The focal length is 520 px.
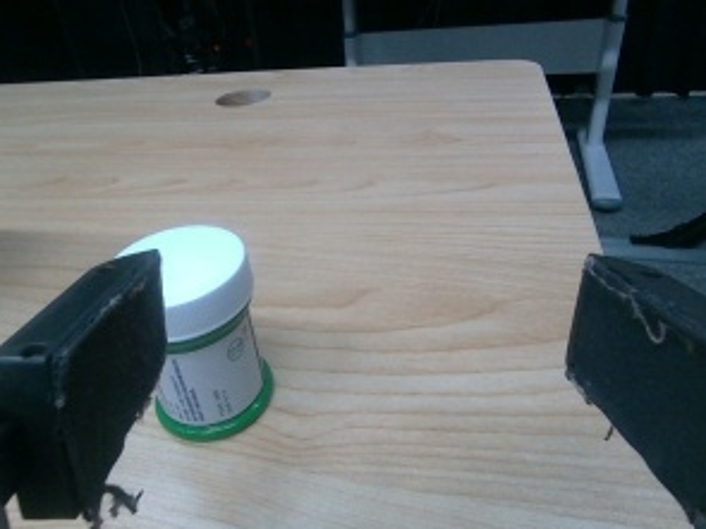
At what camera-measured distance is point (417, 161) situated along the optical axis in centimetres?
31.8

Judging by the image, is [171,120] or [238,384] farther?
[171,120]

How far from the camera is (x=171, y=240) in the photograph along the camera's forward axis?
6.08 inches

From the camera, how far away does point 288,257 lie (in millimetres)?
242

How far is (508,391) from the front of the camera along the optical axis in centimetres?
17.1

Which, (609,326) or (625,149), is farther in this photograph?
(625,149)

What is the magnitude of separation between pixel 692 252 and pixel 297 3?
1.53m

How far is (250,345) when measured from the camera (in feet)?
0.52

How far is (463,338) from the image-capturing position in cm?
19.1

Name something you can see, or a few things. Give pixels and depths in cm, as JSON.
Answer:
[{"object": "jar", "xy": [207, 331], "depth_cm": 13.6}]

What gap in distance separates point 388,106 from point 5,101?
405 millimetres

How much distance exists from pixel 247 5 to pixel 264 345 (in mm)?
2058

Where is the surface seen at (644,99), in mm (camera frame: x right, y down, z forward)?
(1158, -659, 2142)

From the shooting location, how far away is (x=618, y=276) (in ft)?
0.28

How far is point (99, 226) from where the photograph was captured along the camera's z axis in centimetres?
27.9

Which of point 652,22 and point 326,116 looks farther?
point 652,22

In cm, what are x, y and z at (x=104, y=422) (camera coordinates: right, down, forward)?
(-3.4, 2.2, 6.9)

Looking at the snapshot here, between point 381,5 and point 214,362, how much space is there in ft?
6.42
